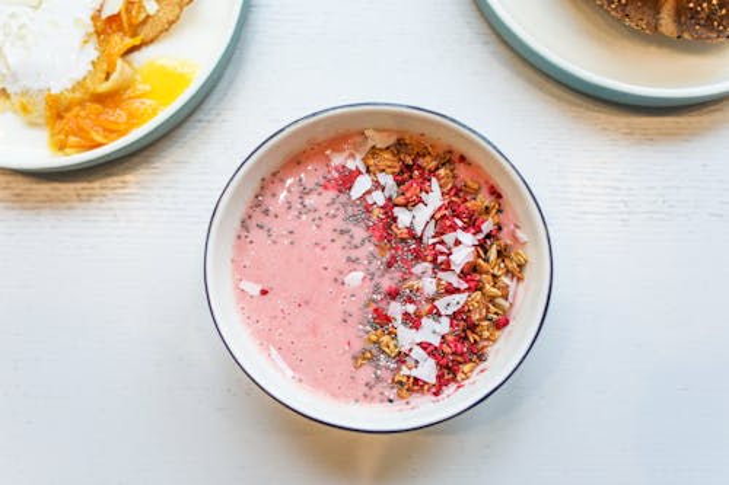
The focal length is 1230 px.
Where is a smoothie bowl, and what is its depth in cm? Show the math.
Position in the image: (376, 267)
Endpoints: (207, 249), (548, 284)
Size in the image = sqrt((548 - 207)^2 + (284 - 249)^2) = 343 px
Physical size ≈ 15.4 cm
Distance = focal length * physical size / size in the image = 1230 * 15.4 / 343 = 55.2 cm
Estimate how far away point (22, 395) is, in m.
0.579
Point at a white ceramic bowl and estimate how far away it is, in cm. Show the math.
Position in the image: (327, 130)
Endpoints: (210, 232), (546, 305)
Size in the image = sqrt((546 - 210)^2 + (305 - 232)^2) = 344 px
Physical size ≈ 15.2 cm
Distance = focal length * physical size / size in the image = 1230 * 15.2 / 344 = 54.3 cm
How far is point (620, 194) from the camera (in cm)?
58.3
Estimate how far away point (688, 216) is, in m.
0.584
